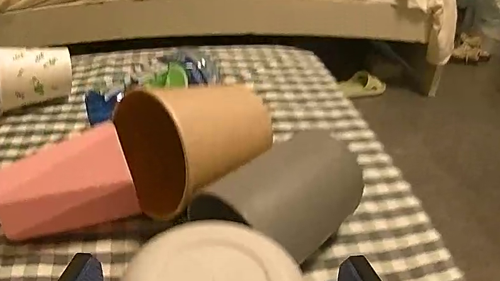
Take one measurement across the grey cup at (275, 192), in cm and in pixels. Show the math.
Real span ~ 6.6 cm
Edges: (254, 158), (312, 253)
Span in pixels = sqrt((312 - 254)**2 + (253 - 158)**2) = 111 px
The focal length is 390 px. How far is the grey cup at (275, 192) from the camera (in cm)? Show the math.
Distance = focal length * real span / span in pixels = 390 * 6.6 / 111 = 23.2 cm
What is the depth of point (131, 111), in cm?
26.0
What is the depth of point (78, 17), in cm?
112.6
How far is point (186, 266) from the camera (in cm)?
12.7
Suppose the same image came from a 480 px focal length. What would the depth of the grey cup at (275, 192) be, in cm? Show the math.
Distance = focal length * real span / span in pixels = 480 * 6.6 / 111 = 28.5 cm
